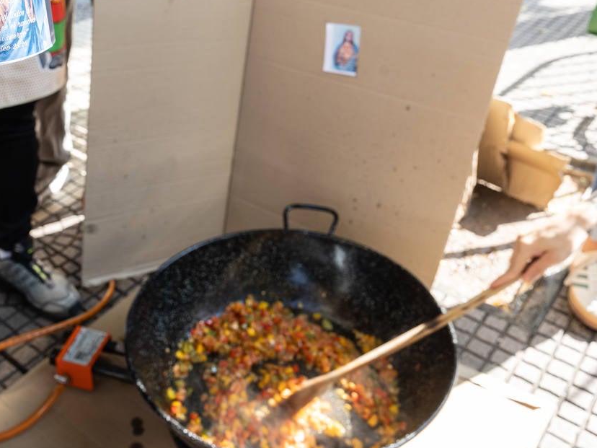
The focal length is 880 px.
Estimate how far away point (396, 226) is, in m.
1.492
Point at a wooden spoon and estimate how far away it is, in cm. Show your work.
Location: (378, 352)
Edges: (277, 407), (517, 278)
Size in the image = sqrt((517 - 277)^2 + (407 - 278)^2) = 272 px
Real size: about 37.1 cm
Distance = focal length * real size / size in the image = 880 * 37.1 / 272 = 120.0 cm
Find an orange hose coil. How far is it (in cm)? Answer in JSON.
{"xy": [3, 347], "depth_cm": 140.6}
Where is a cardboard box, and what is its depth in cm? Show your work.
Location: (262, 64)
Edges: (91, 108), (519, 9)
Size in the image = sqrt((519 - 91)^2 + (108 - 9)^2) = 439 px
Real size: about 70.1 cm
Distance = focal length * real size / size in the image = 880 * 70.1 / 439 = 140.5 cm
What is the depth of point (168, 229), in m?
1.620
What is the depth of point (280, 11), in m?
1.437
